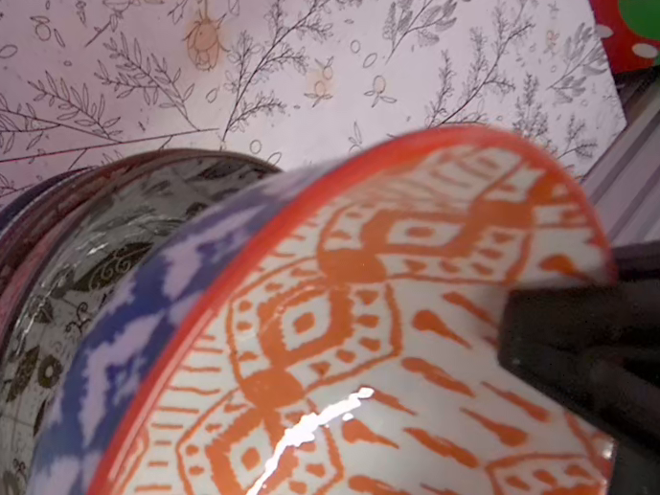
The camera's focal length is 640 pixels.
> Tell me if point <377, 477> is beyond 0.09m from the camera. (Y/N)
Y
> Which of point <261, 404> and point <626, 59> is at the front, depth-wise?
point <261, 404>
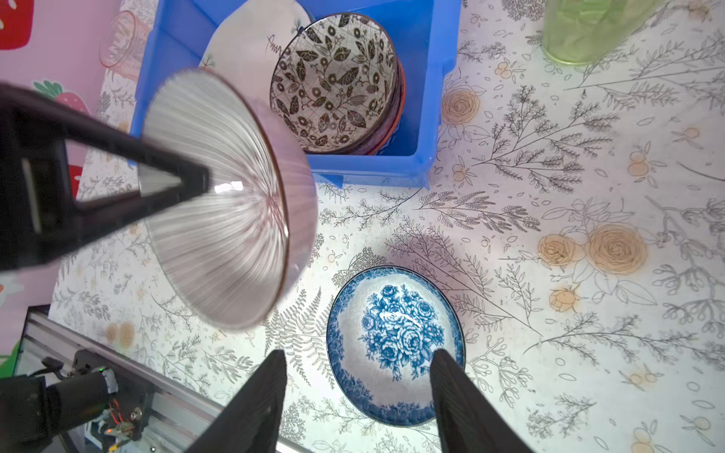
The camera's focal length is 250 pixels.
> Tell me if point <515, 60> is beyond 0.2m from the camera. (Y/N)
Y
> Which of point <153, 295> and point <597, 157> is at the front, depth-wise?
point <597, 157>
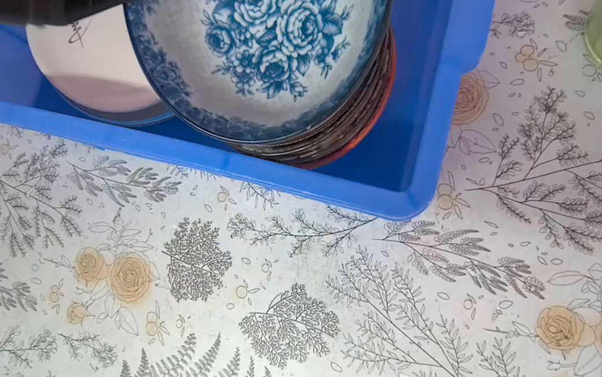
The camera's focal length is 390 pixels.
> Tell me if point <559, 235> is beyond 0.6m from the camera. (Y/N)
N
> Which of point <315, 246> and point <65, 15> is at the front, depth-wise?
point <65, 15>
